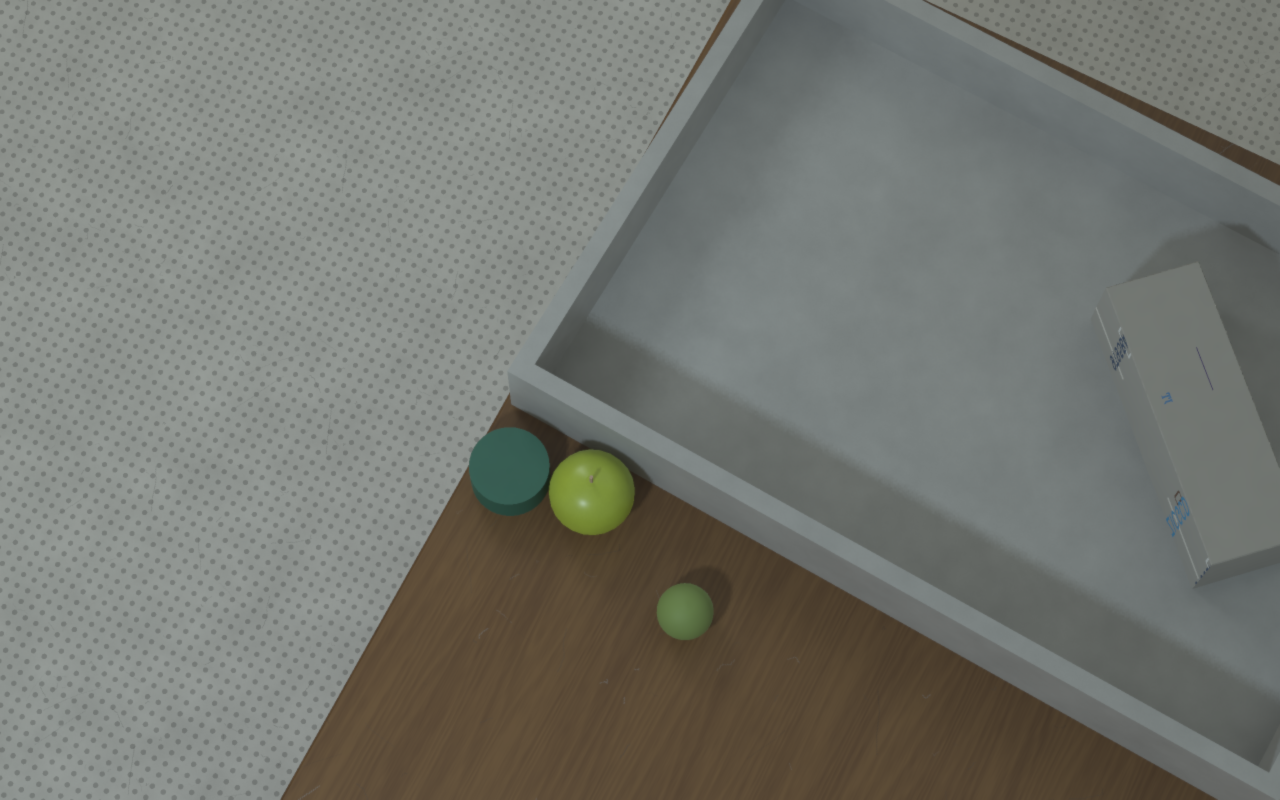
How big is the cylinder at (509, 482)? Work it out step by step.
Real size ≈ 6.3 cm
Edges: (509, 427), (509, 515)
Size in pixels = 515 - 427 = 88 px
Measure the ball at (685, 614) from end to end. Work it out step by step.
Real size ≈ 3.9 cm
Edges: (685, 583), (685, 639)
Size in pixels = 639 - 583 = 56 px
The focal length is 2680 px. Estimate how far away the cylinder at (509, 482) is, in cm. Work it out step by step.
Distance = focal length · real size / size in pixels = 2680 · 6.3 / 88 = 191.9 cm
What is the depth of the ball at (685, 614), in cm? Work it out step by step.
Distance = focal length · real size / size in pixels = 2680 · 3.9 / 56 = 186.6 cm
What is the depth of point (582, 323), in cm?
196.2
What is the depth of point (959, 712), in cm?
188.0
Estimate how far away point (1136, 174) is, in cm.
199.6
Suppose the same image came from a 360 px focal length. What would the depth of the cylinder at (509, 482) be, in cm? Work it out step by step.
Distance = focal length · real size / size in pixels = 360 · 6.3 / 88 = 25.8 cm
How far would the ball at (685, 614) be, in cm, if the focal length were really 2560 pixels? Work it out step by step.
Distance = focal length · real size / size in pixels = 2560 · 3.9 / 56 = 178.3 cm
